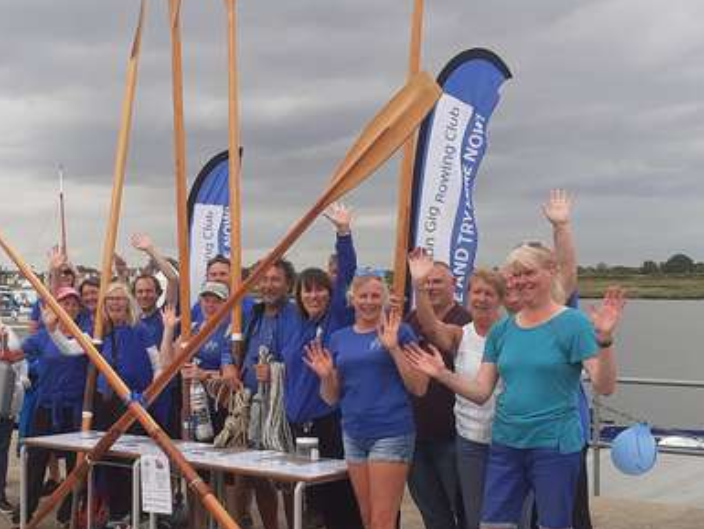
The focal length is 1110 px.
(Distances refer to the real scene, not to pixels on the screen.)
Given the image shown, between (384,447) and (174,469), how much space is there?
1.64m

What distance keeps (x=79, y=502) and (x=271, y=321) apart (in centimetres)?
175

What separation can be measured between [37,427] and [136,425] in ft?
2.14

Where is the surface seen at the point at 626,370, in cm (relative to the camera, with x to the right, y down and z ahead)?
(928, 359, 3817)

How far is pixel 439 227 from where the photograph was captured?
7.05 meters

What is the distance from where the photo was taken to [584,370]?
14.5ft

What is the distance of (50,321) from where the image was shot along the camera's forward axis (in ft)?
20.8

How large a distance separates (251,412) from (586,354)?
218 cm

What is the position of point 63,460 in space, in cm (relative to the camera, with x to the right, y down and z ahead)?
(-215, 146, 820)

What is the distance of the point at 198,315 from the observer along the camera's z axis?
280 inches

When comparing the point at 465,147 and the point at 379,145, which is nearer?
the point at 379,145

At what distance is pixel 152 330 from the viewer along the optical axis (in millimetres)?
6490

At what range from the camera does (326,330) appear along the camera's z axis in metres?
5.33

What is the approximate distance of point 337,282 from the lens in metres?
5.41

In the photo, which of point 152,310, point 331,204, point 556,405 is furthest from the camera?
point 152,310

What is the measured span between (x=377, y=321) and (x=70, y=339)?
2446 mm

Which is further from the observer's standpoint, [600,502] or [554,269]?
[600,502]

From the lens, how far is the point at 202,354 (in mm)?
6312

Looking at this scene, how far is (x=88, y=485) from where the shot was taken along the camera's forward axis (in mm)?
6109

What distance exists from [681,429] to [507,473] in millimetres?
18759

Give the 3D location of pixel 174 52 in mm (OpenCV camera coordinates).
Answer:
(-1106, -1322, 6841)

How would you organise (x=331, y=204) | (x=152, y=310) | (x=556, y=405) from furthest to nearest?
1. (x=152, y=310)
2. (x=331, y=204)
3. (x=556, y=405)
